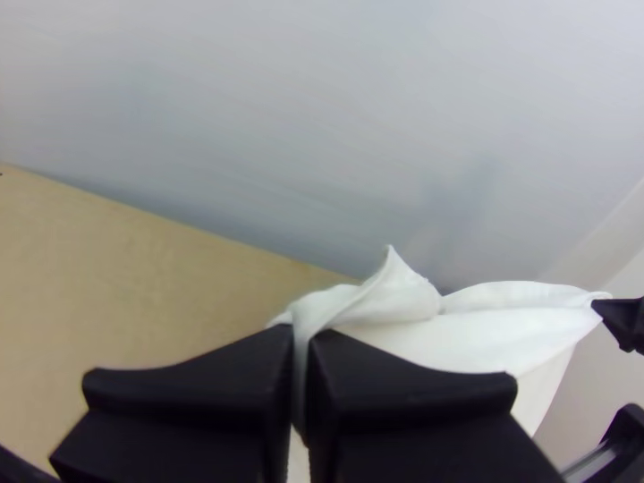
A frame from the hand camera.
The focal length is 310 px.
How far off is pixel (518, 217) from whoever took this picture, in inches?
approximately 25in
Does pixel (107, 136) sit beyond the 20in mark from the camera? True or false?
false
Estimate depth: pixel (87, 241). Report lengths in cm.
approximately 34cm
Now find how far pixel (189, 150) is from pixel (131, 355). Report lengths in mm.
approximately 288mm
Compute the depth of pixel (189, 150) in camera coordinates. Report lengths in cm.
approximately 40cm
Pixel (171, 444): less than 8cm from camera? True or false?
true
